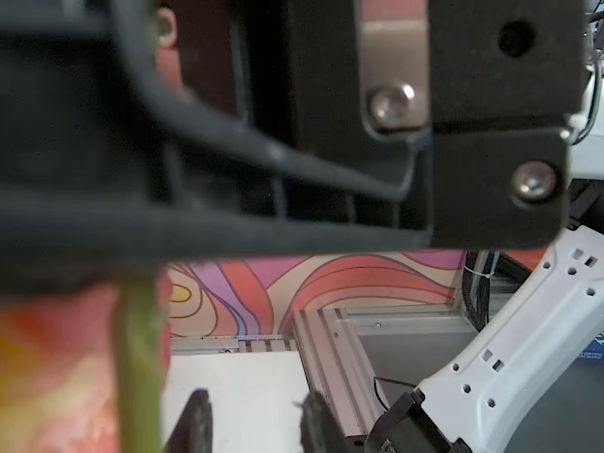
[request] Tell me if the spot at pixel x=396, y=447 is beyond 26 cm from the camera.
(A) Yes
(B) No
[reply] A
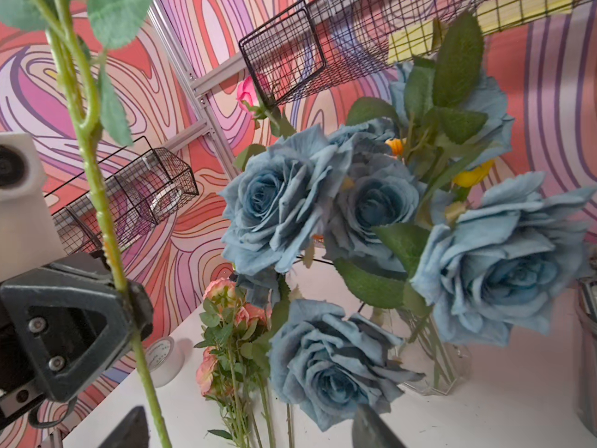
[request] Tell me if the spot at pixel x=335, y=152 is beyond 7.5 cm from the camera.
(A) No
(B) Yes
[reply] B
